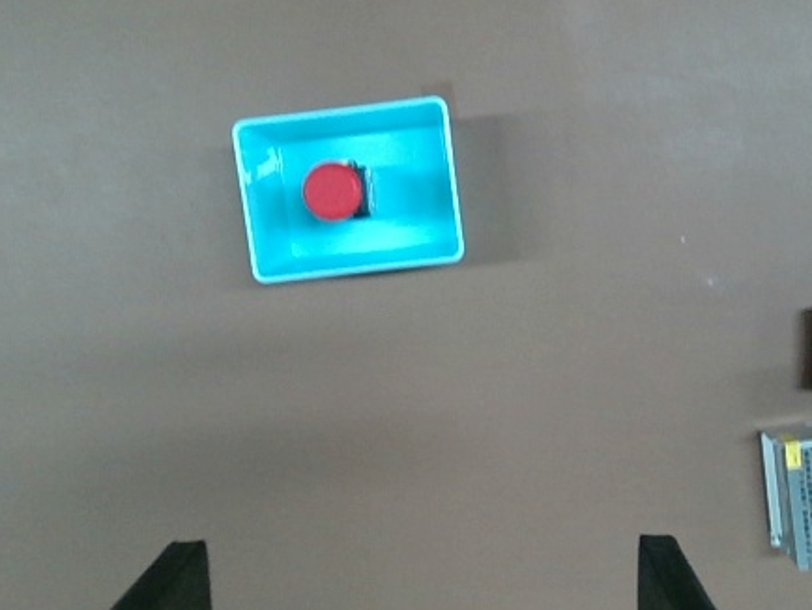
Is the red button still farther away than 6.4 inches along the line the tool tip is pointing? Yes.
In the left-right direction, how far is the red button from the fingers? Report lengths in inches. Left by 3.3 inches.
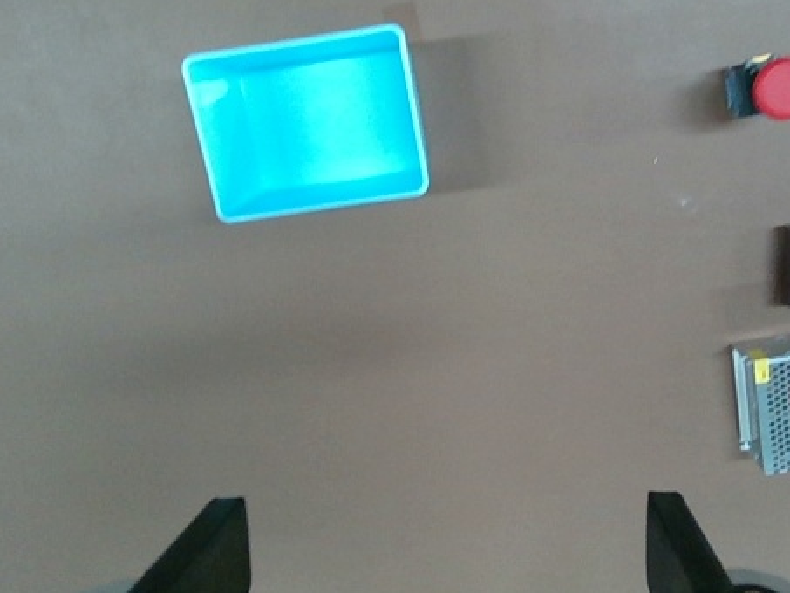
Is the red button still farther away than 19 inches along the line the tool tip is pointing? No.
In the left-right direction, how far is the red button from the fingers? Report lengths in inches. Right by 7.6 inches.
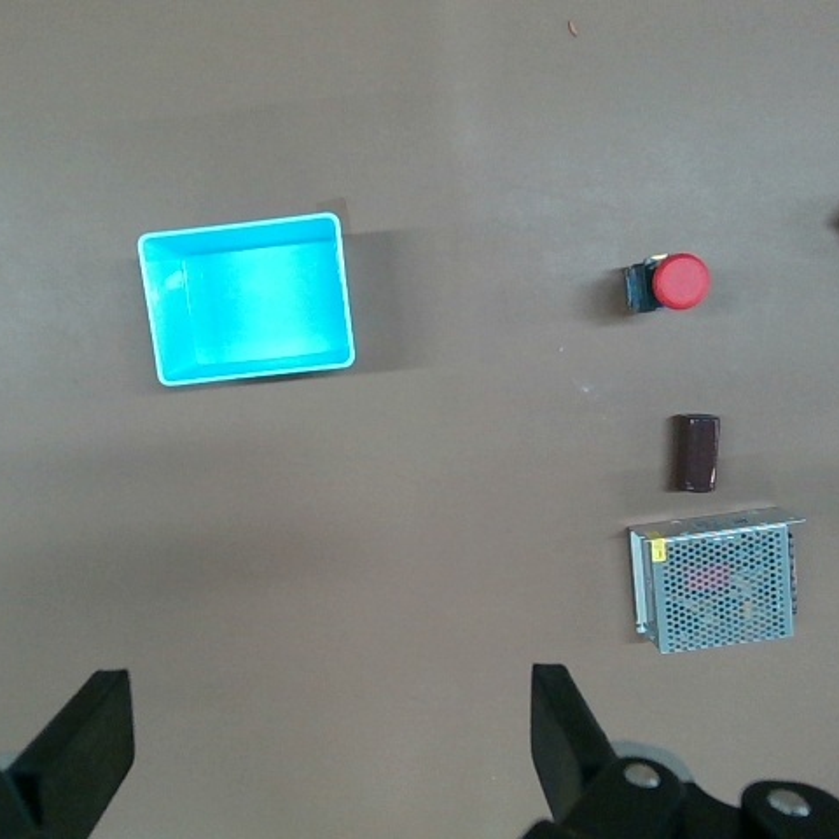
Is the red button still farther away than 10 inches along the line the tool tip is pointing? Yes.
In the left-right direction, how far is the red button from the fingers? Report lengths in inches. Right by 8.7 inches.
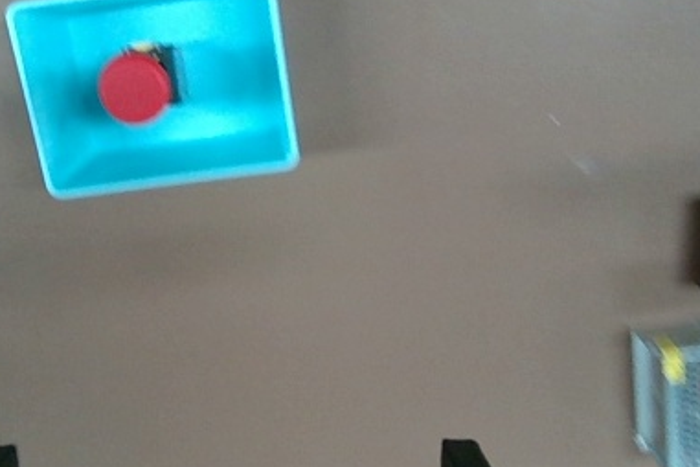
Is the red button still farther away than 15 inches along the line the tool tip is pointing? No.
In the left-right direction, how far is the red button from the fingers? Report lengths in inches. Left by 2.6 inches.
